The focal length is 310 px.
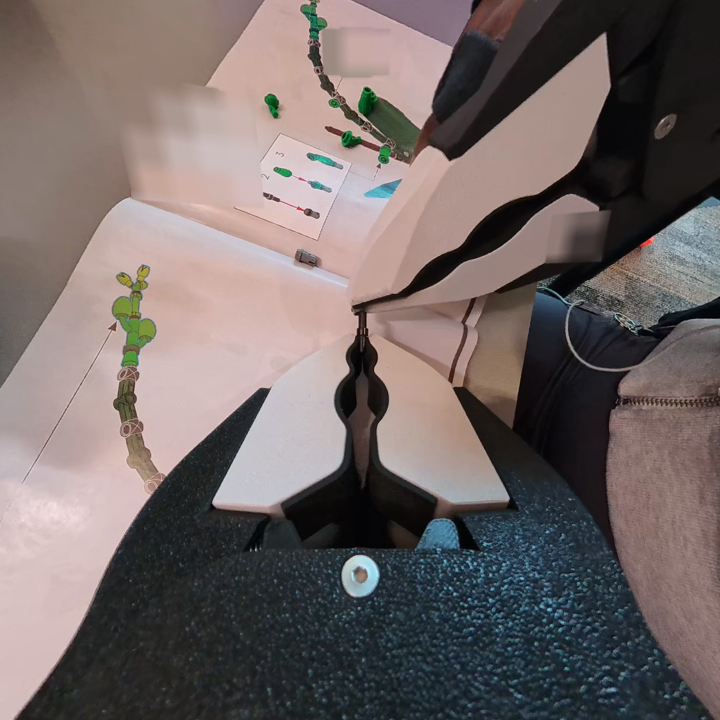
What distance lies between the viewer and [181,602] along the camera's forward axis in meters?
0.047

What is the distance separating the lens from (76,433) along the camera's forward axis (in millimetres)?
119

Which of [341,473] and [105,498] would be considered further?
[105,498]

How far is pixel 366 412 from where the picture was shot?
141 mm

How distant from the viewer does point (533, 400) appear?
0.291m

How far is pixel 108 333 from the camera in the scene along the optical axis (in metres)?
0.129

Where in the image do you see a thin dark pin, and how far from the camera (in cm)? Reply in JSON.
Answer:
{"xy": [362, 323], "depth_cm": 12.8}

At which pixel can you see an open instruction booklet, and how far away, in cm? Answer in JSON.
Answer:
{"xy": [213, 308], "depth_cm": 14.0}

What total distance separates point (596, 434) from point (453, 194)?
225 millimetres

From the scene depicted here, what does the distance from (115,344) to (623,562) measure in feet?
0.995

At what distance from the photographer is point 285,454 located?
0.246ft

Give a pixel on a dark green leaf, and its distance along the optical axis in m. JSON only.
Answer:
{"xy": [395, 125], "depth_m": 0.187}

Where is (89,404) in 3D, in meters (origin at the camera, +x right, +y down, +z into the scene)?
(-0.105, 0.017, 0.122)

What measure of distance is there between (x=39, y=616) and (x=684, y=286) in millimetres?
1740

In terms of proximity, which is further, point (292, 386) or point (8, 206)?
point (8, 206)

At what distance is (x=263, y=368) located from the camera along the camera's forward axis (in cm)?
13.7

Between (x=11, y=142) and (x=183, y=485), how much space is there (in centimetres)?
18.9

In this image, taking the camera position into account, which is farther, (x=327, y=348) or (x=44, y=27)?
(x=44, y=27)

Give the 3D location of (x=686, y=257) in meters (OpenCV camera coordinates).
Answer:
(1.265, -0.402, 1.214)

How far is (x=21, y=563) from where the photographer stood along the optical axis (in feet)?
0.349
